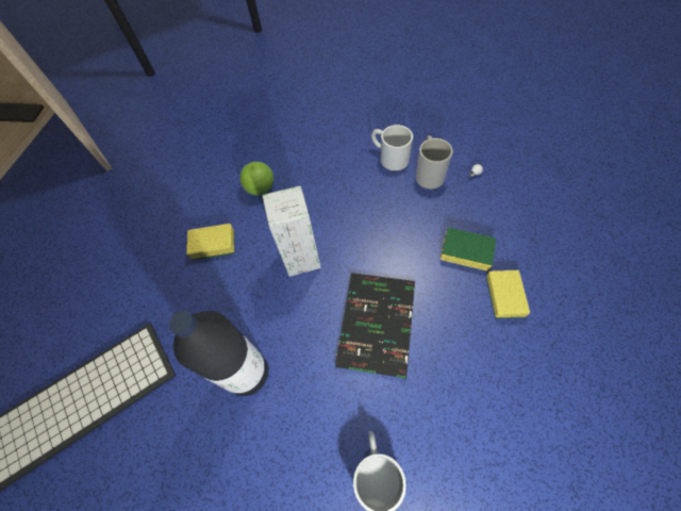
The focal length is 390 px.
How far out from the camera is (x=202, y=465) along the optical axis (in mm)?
689

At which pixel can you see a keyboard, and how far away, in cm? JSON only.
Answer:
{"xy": [80, 402], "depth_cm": 73.7}

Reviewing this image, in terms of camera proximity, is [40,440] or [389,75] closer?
[40,440]

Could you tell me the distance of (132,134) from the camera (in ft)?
3.611

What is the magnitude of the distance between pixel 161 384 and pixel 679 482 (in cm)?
92.7

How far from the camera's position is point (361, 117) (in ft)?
3.547

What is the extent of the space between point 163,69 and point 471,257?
1.114 metres

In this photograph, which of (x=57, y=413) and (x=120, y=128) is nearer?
(x=57, y=413)

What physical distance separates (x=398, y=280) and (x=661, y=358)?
0.513 m

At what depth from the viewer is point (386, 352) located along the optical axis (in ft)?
2.477

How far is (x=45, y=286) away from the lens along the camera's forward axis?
88.1 centimetres

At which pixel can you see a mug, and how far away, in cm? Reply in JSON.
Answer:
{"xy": [395, 138], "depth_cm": 98.5}

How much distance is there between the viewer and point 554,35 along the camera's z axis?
1203mm

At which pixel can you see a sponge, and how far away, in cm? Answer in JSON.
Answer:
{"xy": [507, 294], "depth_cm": 78.0}

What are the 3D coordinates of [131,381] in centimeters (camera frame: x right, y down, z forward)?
(-40.7, 24.5, 75.1)

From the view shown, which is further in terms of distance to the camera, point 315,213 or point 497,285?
point 315,213

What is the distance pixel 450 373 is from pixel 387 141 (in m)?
0.579

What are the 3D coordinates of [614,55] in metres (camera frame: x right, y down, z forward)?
(0.811, -0.591, 1.143)

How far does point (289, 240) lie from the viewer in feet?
2.402

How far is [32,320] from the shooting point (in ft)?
2.764
